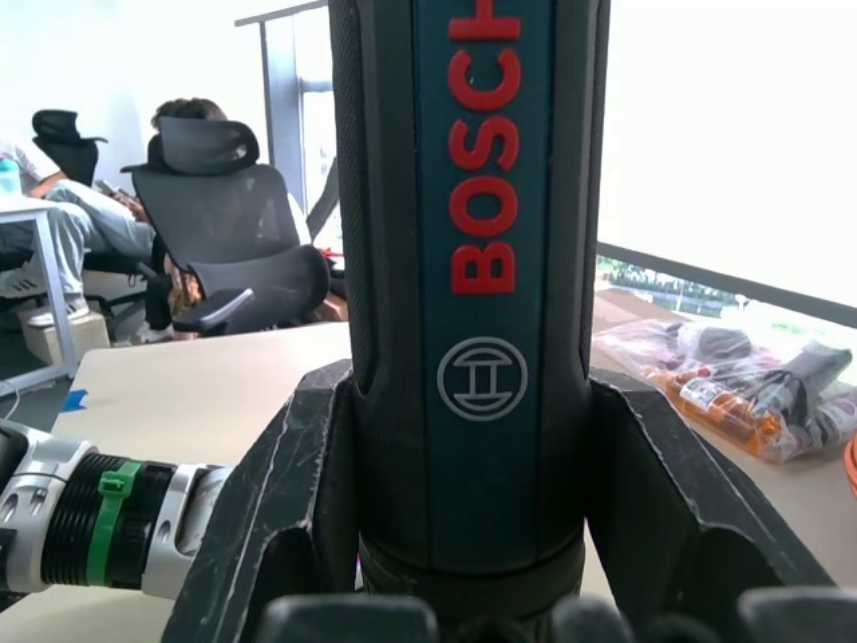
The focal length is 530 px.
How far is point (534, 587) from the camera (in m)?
0.08
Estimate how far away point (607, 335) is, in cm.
64.6
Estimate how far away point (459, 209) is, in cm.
6.2
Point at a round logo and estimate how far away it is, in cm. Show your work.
Position in the image: (484, 369)
Endpoints: (437, 379), (526, 379)
Size in the image = 526 - 437 = 89 px
Actual size ≈ 1.2 cm
Distance = focal length · actual size / size in the image = 530 · 1.2 / 89 = 7.1 cm
